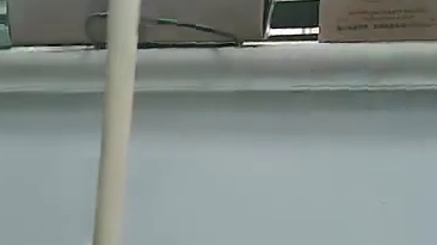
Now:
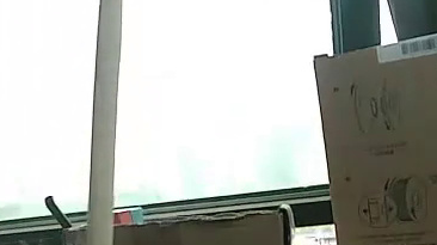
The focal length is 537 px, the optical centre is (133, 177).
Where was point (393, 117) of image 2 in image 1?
out of view
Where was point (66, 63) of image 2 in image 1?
out of view
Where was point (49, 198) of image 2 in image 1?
out of view
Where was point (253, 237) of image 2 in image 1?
out of view
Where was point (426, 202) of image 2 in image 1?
out of view
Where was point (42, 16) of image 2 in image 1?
out of view
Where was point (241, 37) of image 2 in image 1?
out of view
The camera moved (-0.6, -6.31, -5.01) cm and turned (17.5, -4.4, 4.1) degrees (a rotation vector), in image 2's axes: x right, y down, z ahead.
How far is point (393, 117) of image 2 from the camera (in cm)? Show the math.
In image 1: out of view, so can't triangulate
Estimated depth ≈ 45.7 cm
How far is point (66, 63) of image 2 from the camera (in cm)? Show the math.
In image 1: out of view, so can't triangulate
Estimated depth ≈ 84.2 cm
